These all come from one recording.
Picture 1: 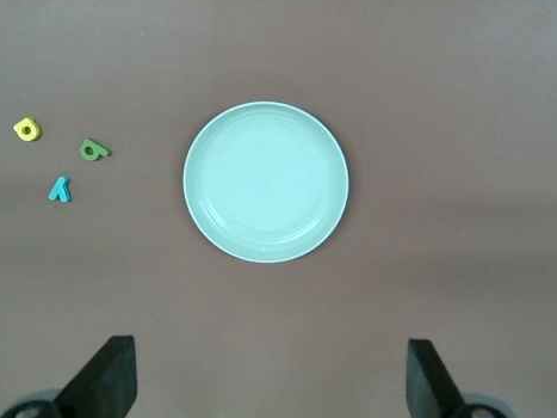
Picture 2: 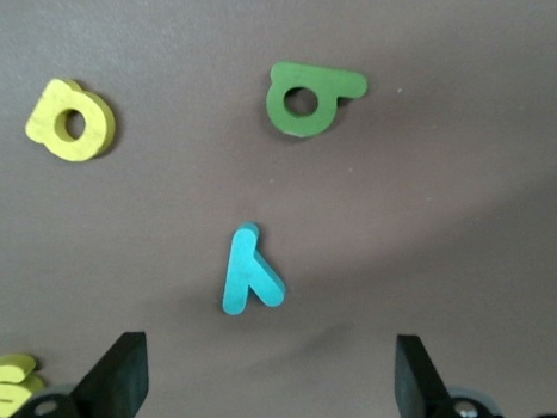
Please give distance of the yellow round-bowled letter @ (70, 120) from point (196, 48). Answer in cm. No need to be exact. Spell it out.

Five centimetres.

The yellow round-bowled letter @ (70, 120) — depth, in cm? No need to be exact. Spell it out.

Seventeen centimetres.

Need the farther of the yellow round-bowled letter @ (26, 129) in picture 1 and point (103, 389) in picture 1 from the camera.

The yellow round-bowled letter @ (26, 129) in picture 1.

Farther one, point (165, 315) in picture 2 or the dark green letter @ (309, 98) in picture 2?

Point (165, 315) in picture 2.

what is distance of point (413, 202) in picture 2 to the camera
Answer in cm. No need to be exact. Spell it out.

Seventeen centimetres.

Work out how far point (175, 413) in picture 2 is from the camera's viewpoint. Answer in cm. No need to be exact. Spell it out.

Twenty centimetres.

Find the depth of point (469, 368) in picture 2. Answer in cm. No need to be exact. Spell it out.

Nineteen centimetres.

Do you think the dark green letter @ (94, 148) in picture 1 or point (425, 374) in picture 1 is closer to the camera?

Point (425, 374) in picture 1.

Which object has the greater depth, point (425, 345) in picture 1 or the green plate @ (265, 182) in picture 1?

The green plate @ (265, 182) in picture 1.

